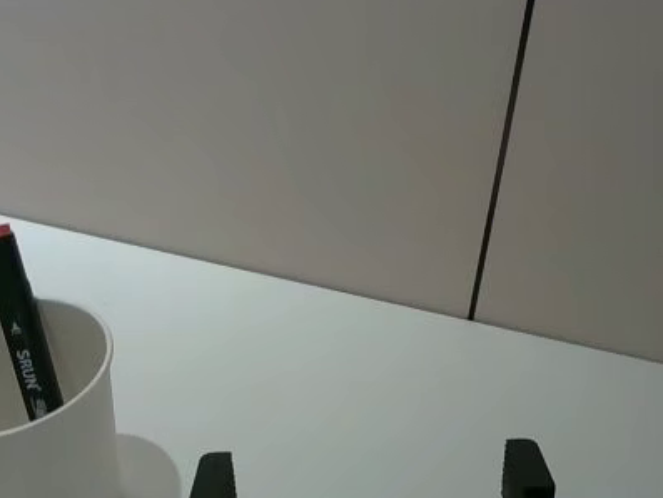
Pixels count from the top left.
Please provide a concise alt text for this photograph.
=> A gripper's two dark fingertips are seen over a white surface, with a black marker in a pale cup at the left.
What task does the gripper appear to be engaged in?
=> The task may involve placing a marker in a cup or removing it, although the photograph does not show which.
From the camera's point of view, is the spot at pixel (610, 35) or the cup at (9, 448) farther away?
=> the spot at pixel (610, 35)
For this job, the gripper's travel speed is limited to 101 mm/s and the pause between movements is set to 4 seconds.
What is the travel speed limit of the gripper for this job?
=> The gripper's travel speed is limited to 101 mm/s.
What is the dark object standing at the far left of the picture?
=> It appears to be a black marker with a red end and white lettering on its side.
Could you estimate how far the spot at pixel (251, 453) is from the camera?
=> 39 centimetres
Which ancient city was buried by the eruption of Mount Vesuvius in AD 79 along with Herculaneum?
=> Pompeii
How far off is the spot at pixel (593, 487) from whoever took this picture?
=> 38 centimetres
